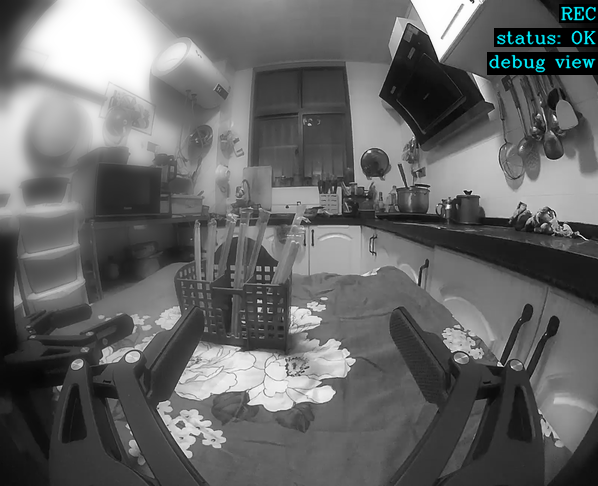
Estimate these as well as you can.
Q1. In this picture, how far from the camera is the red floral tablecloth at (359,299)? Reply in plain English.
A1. Roughly 475 mm.

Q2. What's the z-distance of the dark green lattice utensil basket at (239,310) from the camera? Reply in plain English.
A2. Around 312 mm.

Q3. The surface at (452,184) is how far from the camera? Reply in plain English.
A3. It's 1196 mm away.

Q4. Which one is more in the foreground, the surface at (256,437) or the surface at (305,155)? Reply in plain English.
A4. It looks like the surface at (256,437) is nearer.

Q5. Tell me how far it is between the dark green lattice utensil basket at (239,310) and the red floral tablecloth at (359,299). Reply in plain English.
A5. About 272 mm.

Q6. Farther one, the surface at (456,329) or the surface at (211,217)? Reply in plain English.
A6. It would be the surface at (211,217).

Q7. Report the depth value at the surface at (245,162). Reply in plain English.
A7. About 2314 mm from the camera.

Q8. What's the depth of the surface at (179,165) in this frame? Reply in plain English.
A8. I'd say 1847 mm.

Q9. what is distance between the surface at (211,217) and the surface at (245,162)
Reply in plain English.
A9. Looks like 836 mm.

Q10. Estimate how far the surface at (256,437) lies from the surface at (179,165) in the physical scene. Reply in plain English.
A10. Just about 2197 mm.

